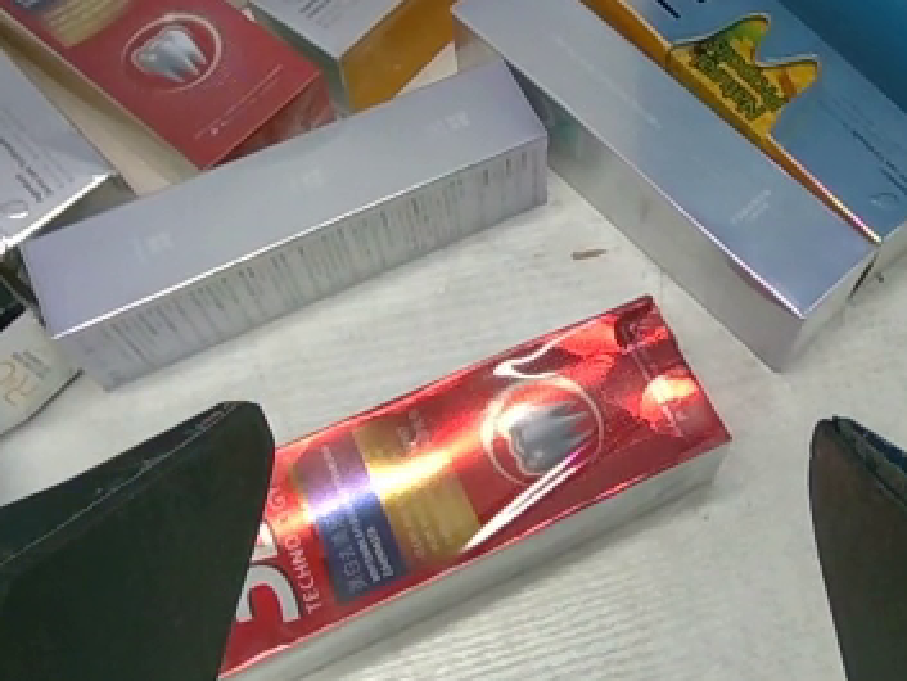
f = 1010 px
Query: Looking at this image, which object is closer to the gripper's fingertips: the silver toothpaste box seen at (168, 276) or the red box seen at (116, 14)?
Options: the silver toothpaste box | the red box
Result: the silver toothpaste box
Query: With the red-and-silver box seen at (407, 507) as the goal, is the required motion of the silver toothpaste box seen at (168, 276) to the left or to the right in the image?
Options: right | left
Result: right
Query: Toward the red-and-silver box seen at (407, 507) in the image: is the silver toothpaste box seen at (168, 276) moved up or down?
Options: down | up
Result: down
